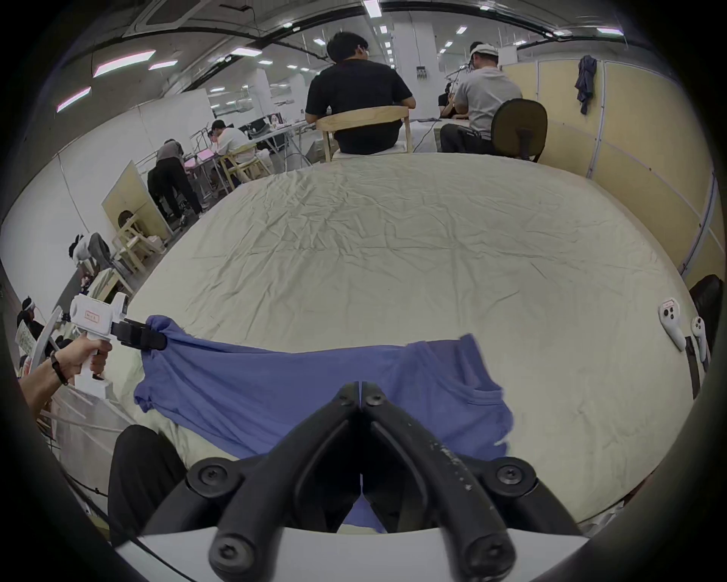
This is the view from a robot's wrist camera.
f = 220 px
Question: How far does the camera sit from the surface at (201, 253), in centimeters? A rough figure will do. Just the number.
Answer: 53

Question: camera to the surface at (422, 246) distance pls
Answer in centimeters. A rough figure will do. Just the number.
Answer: 37

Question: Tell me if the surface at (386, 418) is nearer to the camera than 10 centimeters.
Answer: Yes

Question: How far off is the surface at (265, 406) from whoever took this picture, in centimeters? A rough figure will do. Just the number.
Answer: 22

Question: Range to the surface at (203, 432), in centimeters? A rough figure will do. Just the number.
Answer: 19

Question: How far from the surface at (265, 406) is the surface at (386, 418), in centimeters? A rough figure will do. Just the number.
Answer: 21

